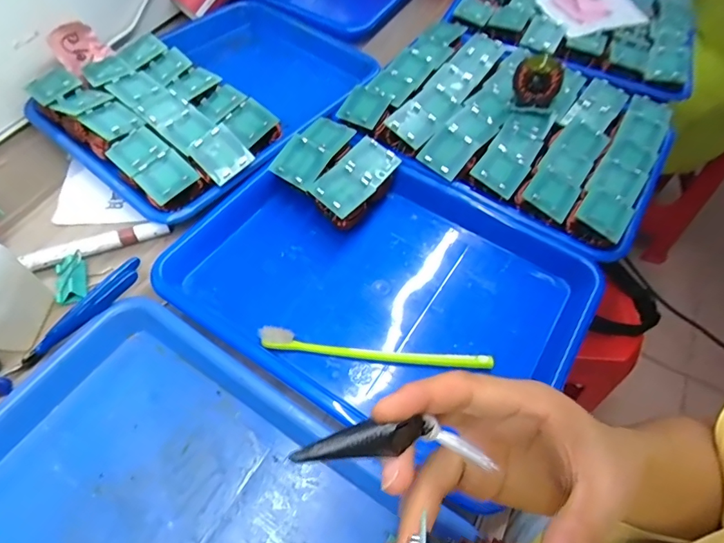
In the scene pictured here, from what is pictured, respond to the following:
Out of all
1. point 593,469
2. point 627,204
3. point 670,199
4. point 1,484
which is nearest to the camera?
point 593,469

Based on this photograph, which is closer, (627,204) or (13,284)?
(13,284)

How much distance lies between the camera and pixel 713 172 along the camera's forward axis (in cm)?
124.7

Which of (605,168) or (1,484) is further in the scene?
(605,168)

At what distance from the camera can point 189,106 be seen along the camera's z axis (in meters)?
0.469

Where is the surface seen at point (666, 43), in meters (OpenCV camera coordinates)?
(0.409, -0.307, 0.617)

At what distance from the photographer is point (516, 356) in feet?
1.273

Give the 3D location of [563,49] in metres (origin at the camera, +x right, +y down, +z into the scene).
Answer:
(0.278, -0.306, 0.633)

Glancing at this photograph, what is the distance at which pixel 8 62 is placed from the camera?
46.7cm

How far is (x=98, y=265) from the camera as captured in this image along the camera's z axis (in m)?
0.416

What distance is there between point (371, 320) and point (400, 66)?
312 millimetres

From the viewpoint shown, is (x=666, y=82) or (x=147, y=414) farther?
(x=666, y=82)

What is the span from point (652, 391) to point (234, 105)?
1275 mm

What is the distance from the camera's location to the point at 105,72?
0.489 m

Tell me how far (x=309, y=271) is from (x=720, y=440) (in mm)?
335

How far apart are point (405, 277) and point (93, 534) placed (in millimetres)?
299

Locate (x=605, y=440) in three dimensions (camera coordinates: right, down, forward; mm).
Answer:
(106, 73, 199)

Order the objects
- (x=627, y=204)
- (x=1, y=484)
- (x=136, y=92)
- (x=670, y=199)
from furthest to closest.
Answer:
(x=670, y=199) → (x=136, y=92) → (x=627, y=204) → (x=1, y=484)

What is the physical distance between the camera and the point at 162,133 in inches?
17.63

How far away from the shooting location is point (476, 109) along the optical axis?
49.7 cm

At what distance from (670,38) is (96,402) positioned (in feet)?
2.598

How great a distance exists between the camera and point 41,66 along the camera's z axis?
484 mm

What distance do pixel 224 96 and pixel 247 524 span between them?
40.1 centimetres
